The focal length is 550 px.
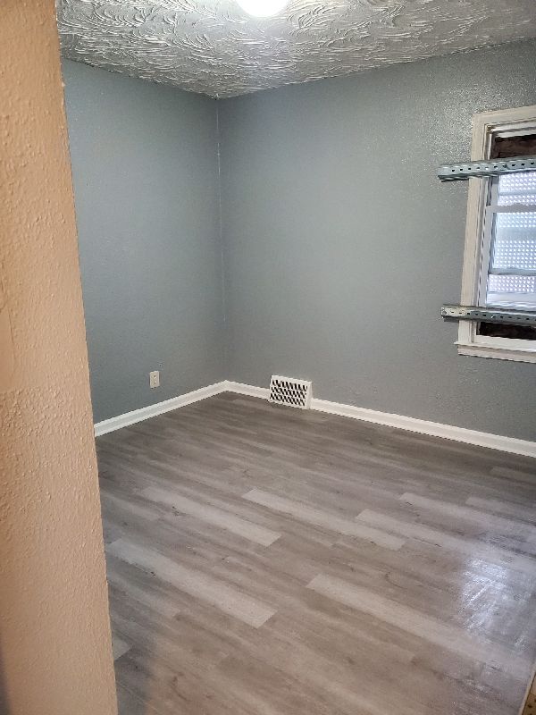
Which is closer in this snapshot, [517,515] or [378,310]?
[517,515]

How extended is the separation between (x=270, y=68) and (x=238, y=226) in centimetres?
119

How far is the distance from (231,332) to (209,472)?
1.61m

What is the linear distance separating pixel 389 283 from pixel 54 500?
9.84 ft

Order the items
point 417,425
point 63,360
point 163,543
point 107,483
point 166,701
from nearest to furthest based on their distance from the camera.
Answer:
point 63,360 → point 166,701 → point 163,543 → point 107,483 → point 417,425

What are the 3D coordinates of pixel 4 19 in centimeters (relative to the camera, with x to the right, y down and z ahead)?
(-33, -42, 68)

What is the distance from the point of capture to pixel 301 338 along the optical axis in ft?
13.3

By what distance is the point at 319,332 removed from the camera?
394 cm

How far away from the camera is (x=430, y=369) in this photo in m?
3.49

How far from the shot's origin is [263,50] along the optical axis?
2953mm

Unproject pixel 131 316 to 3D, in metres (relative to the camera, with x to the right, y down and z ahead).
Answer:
(-0.92, -0.28, 3.72)

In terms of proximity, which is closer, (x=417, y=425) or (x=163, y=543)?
(x=163, y=543)

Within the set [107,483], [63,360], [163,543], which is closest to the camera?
[63,360]

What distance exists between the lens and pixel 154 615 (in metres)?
1.92

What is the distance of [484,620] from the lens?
6.18 feet

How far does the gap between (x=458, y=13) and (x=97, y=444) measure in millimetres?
2984

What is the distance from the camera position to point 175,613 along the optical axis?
1.93 m

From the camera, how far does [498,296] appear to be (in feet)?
10.8

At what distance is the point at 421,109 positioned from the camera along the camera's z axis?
324 centimetres

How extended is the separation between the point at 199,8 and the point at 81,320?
84.3 inches

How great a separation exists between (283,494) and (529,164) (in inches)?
85.0

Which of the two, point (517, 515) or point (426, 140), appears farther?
point (426, 140)

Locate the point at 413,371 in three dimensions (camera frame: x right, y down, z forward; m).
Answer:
(0.94, 0.09, 3.56)
